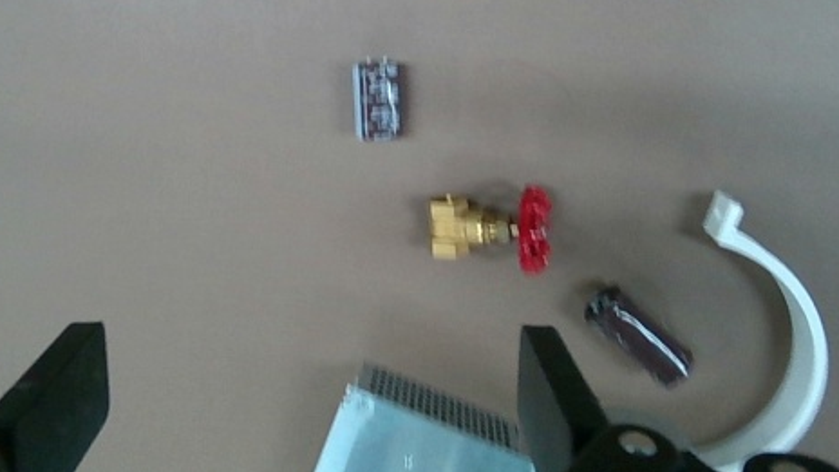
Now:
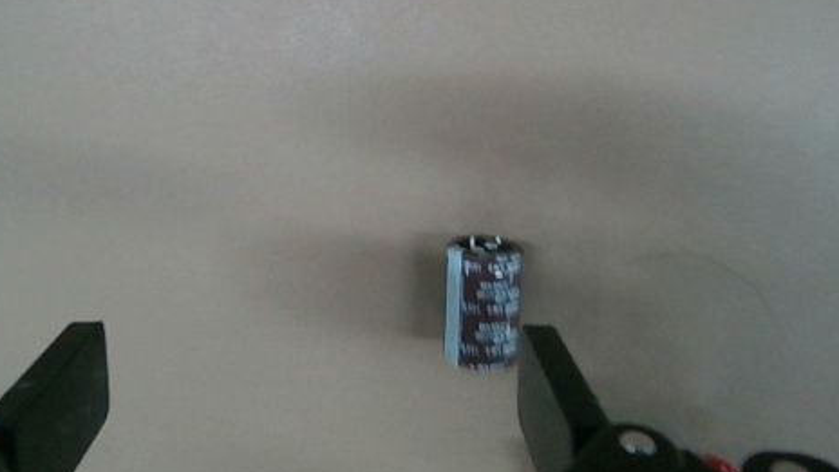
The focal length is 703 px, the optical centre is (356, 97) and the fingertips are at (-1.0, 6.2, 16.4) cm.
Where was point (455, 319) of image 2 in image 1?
[359, 110]
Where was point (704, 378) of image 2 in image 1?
[529, 144]
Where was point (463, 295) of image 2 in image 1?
[361, 92]
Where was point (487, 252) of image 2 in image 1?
[378, 65]
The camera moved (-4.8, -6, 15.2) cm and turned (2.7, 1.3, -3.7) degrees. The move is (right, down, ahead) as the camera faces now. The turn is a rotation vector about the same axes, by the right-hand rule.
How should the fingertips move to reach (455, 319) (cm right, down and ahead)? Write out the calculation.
In image 1: (359, 110)
Lens distortion: small
Without the rotation = (359, 110) rotated by (-2.7, -1.3, 3.7) degrees = (341, 143)
Shift in y = 143 - 319 = -176 px
Pixels from centre = 143 - 97 = 46 px
Depth = (focal length * move down - pixels from centre * move ahead) / shift = (703 * (-6) - 46 * 15.2) / (-176) = (-4218 - 699.2) / (-176) = -4917.2 / (-176) = 27.9 cm
Right of the camera = (x - centre x) * depth / focal length = (455 - 356) * 27.9 / 703 = 3.9 cm
Down from the camera = (y - centre y) * depth / focal length = (319 - 97) * 27.9 / 703 = 8.8 cm
Offset = (right, down, depth) - fingertips = (3.9, 8.8, 27.9) - (-1.0, 6.2, 16.4) = (4.9, 2.6, 11.5) cm
Between the fingers? no
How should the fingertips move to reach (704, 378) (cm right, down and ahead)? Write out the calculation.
In image 1: (529, 144)
Lens distortion: small
Without the rotation = (529, 144) rotated by (-2.7, -1.3, 3.7) degrees = (508, 188)
Shift in x = 508 - 704 = -196 px
Pixels from centre = 508 - 356 = 152 px
Depth = (focal length * move right - pixels from centre * move ahead) / shift = (703 * (-4.8) - 152 * 15.2) / (-196) = (-3374.4 - 2310.4) / (-196) = -5684.8 / (-196) = 29.0 cm
Right of the camera ≈ 14.5 cm
Down from the camera ≈ 11.7 cm
Offset = (right, down, depth) - fingertips = (14.5, 11.7, 29.0) - (-1.0, 6.2, 16.4) = (15.5, 5.5, 12.6) cm
Between the fingers? no
